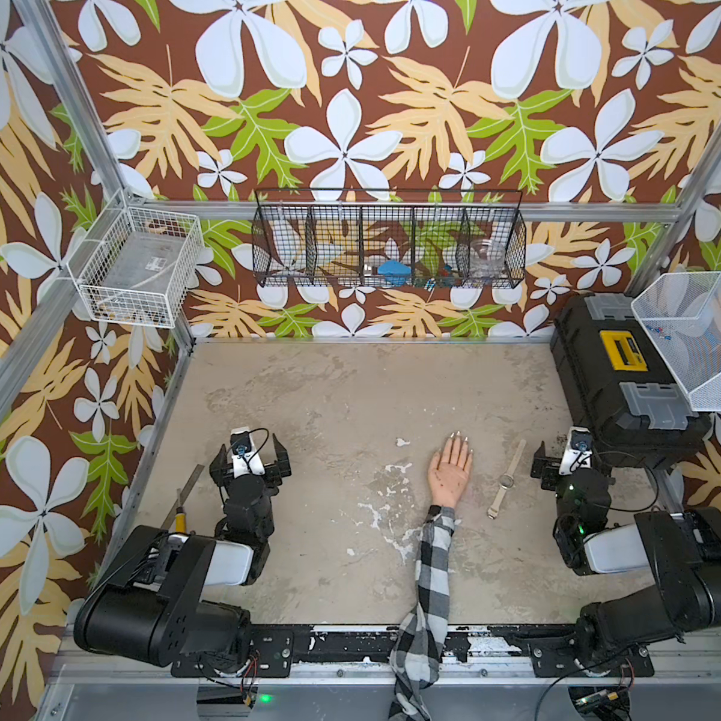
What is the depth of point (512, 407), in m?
1.09
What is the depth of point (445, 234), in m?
0.98
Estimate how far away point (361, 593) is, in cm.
82.3
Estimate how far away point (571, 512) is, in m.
0.72
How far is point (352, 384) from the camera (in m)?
1.15
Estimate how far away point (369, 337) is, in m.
1.27
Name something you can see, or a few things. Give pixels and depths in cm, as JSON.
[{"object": "aluminium frame rail back", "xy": [240, 203], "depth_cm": 94.9}, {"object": "black yellow tool case", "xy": [628, 408], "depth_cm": 86.9}, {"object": "white wire basket", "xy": [135, 267], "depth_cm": 86.6}, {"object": "black wire basket with compartments", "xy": [345, 238], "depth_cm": 100.1}]
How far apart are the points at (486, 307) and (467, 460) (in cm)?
44.9
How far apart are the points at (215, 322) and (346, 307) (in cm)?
37.2
